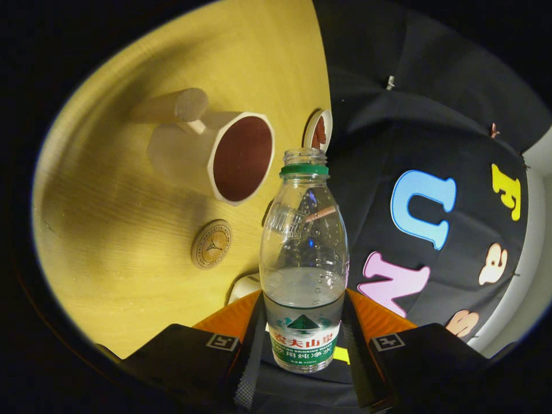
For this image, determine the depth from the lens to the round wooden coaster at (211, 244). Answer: 27.8 centimetres.
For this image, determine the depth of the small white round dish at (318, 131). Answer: 52.2 centimetres.
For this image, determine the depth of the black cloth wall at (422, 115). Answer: 59.5 centimetres.
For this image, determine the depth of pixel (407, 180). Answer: 58.9 centimetres.
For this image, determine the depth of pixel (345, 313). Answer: 10.3 centimetres.
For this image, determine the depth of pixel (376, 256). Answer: 56.9 centimetres.
